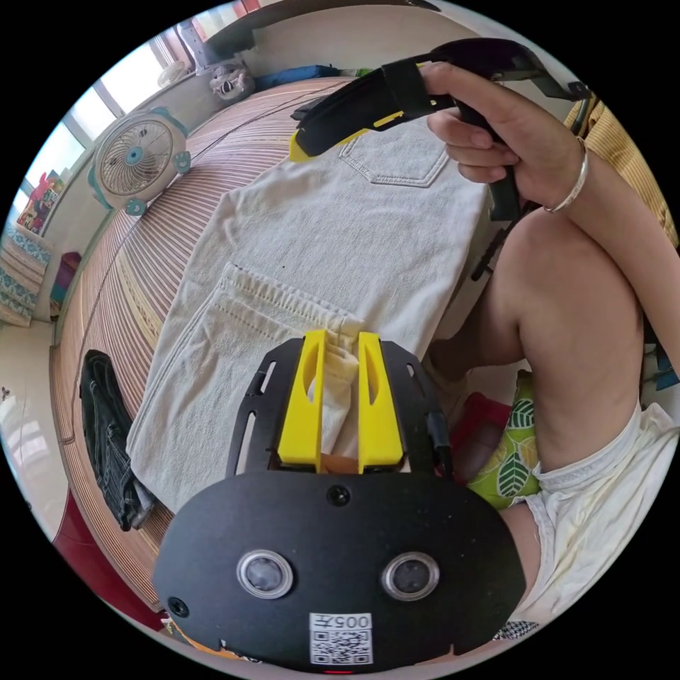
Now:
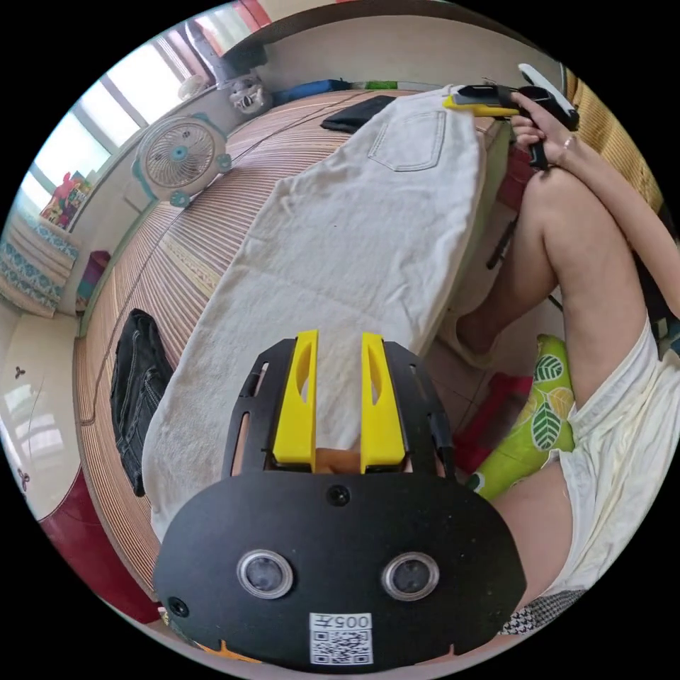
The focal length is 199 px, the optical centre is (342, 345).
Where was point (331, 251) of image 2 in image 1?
[276, 305]
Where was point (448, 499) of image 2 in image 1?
on the gripper
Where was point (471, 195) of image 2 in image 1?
[467, 224]
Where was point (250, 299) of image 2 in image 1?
[186, 365]
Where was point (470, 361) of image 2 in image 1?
[444, 385]
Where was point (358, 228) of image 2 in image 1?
[311, 271]
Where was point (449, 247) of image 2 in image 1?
[428, 309]
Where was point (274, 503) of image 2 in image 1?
on the gripper
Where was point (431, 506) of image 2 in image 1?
on the gripper
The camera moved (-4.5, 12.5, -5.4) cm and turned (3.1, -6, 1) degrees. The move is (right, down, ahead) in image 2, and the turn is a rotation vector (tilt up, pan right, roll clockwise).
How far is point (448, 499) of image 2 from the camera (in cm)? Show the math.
In image 1: it moves with the camera, so can't triangulate
Depth by eye ≈ 4.5 cm
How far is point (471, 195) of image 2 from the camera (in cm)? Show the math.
In image 1: (467, 224)
Lens distortion: too large to triangulate
Depth by eye ≈ 28.1 cm
